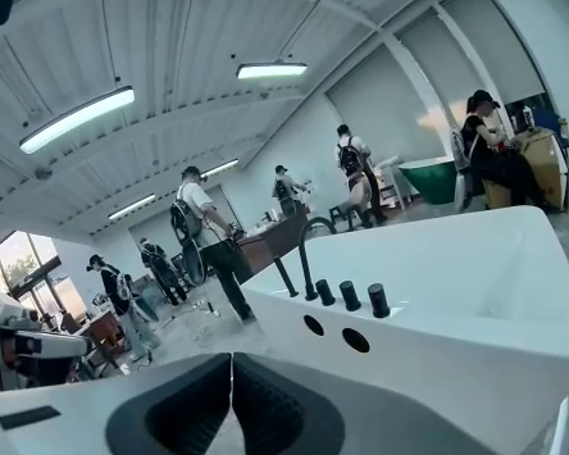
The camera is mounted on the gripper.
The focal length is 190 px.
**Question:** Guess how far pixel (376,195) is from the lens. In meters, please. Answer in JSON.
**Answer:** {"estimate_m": 3.214}

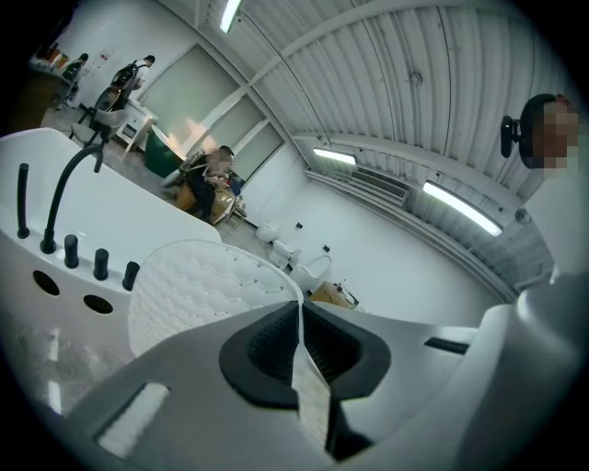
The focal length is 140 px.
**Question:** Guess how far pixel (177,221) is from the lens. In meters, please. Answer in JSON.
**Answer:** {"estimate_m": 0.692}

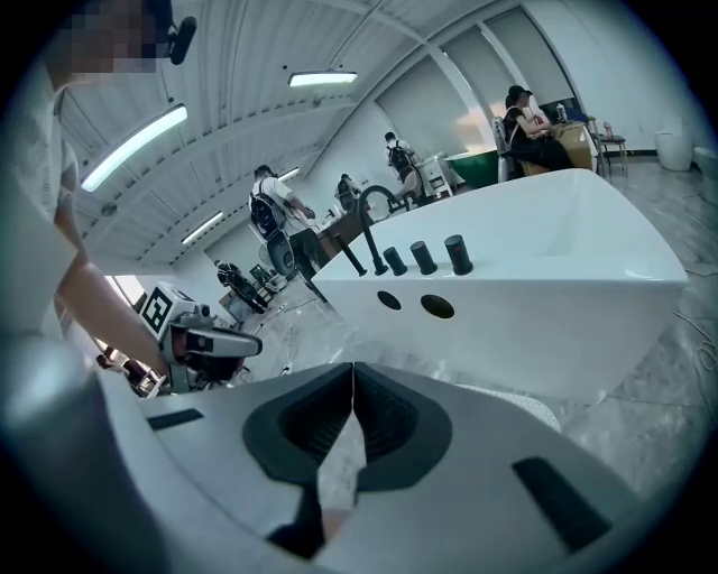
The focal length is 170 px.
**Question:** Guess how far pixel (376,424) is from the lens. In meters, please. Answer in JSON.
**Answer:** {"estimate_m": 0.073}

